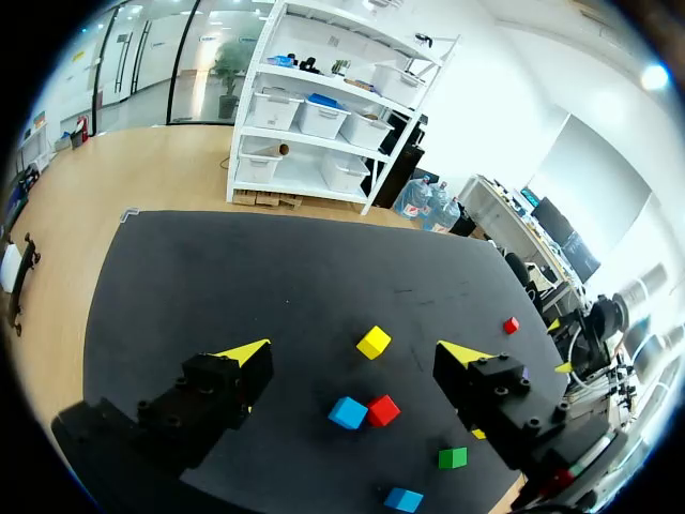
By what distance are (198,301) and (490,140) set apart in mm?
2947

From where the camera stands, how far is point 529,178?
2.378 meters

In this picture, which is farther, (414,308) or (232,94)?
(232,94)

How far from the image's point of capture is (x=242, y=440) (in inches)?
6.39

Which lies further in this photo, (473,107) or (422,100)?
(473,107)

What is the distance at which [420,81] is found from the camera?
1052mm

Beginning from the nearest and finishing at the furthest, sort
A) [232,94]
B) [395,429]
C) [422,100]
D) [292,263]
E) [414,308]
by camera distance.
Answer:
1. [395,429]
2. [292,263]
3. [414,308]
4. [422,100]
5. [232,94]

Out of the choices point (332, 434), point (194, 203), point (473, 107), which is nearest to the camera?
point (332, 434)

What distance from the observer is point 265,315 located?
0.279m

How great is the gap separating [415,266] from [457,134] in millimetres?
2201

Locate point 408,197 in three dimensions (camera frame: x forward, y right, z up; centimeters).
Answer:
(209.2, 54.3, 62.6)

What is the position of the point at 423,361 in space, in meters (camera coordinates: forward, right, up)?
(0.327, 0.114, -0.161)

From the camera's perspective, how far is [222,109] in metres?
2.077

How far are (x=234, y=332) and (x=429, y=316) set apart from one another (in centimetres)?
33.2

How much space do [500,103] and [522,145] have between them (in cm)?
78.8

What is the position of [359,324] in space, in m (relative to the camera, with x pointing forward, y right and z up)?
(0.330, 0.010, -0.095)

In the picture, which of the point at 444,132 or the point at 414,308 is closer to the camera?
the point at 414,308

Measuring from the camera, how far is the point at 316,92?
53.48 inches

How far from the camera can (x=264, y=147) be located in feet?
4.217

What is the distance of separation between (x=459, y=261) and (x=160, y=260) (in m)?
0.686

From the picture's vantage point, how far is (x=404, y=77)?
1.037 m

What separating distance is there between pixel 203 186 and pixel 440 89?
7.329ft

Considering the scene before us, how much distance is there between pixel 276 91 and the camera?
108.1 cm
